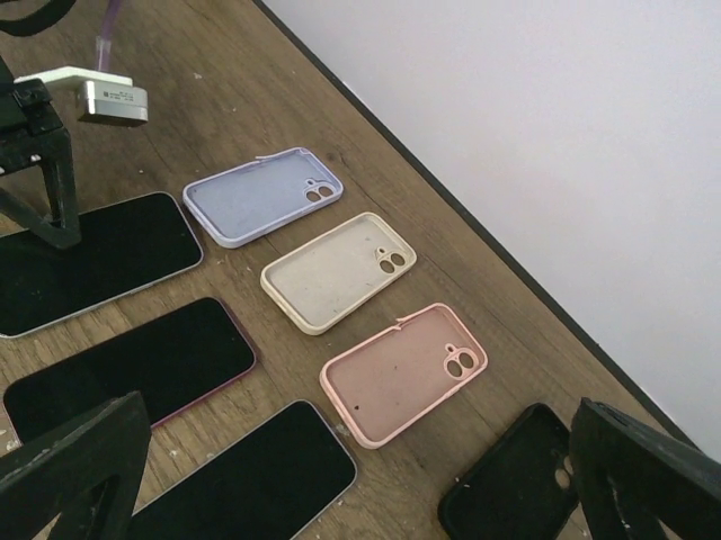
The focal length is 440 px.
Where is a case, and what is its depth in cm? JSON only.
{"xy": [384, 383], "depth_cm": 36.3}
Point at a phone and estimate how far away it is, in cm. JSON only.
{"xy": [139, 242], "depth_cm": 35.6}
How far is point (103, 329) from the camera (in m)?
0.31
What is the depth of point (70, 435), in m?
0.07
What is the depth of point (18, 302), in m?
0.30
